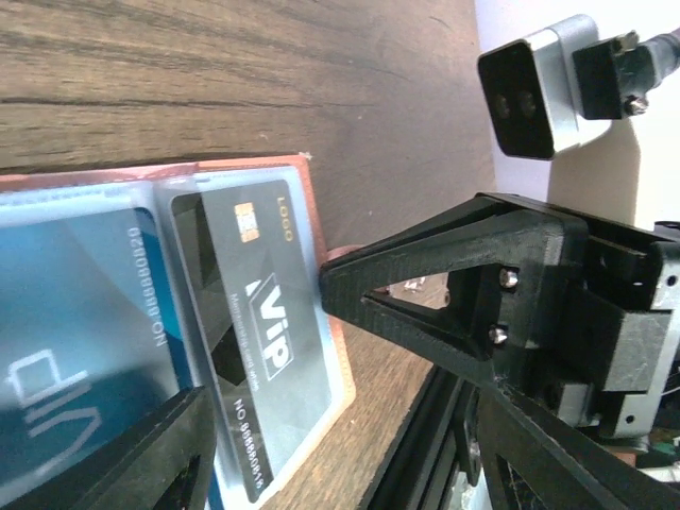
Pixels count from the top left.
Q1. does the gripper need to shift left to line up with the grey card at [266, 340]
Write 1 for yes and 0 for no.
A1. 1

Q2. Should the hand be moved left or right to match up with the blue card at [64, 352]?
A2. Left, no doubt.

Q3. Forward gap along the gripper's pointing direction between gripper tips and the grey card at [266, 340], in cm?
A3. Close to 3 centimetres.

